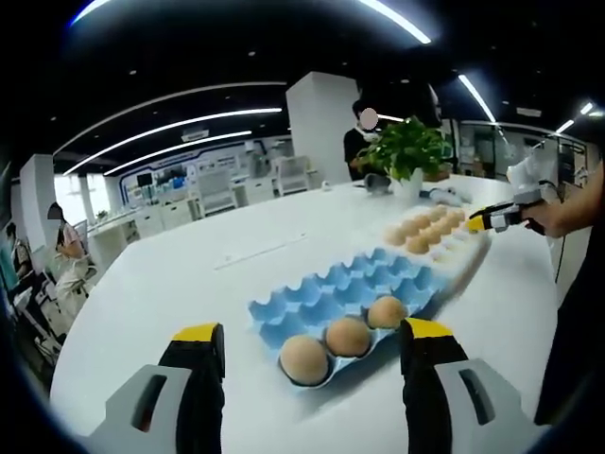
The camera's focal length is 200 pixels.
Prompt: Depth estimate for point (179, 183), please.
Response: About 2.80 meters

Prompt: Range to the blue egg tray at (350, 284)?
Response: About 0.25 meters

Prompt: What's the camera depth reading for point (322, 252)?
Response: About 0.42 meters

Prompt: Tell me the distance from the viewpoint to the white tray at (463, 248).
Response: About 0.28 meters

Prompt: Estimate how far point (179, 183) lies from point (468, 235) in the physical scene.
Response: About 3.61 meters

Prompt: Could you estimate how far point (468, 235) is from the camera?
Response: About 0.31 meters

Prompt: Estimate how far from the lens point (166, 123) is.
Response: About 3.21 meters

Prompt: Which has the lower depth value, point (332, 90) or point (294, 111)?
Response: Point (332, 90)

